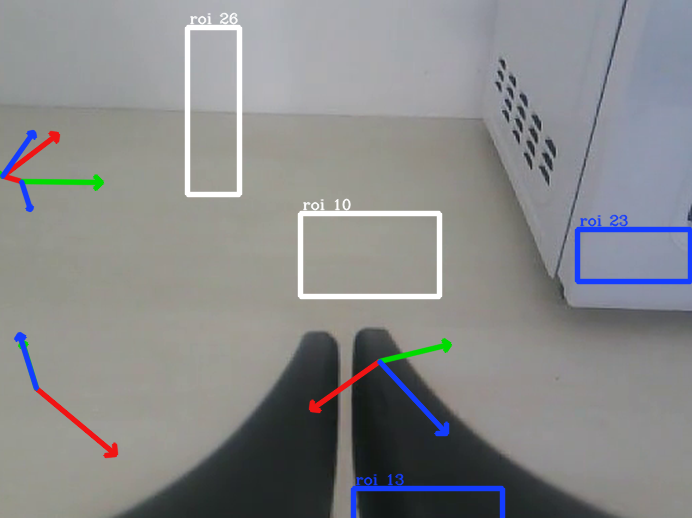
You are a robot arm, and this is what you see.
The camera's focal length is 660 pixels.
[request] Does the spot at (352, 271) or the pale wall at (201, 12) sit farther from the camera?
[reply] pale wall at (201, 12)
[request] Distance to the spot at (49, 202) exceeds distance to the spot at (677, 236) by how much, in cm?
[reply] 15.2
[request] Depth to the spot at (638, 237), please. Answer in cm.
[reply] 34.2
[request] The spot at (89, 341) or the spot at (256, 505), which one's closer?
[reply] spot at (256, 505)
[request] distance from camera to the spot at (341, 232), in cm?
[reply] 47.6
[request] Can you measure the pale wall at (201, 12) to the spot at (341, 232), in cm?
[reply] 23.7
